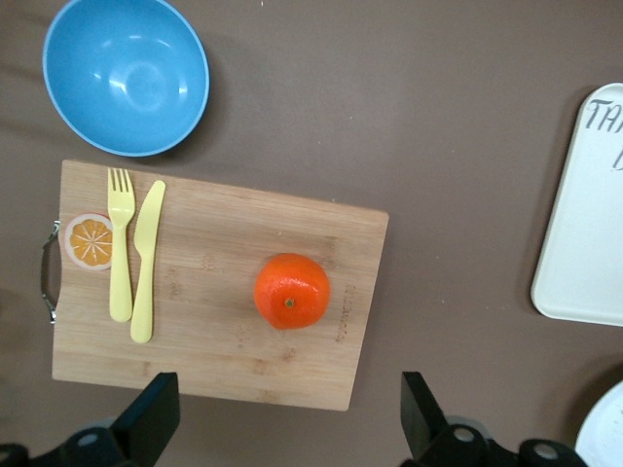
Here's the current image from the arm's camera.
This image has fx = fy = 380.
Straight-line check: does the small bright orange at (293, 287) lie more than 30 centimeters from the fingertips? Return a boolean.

False

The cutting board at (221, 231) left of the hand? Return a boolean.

True

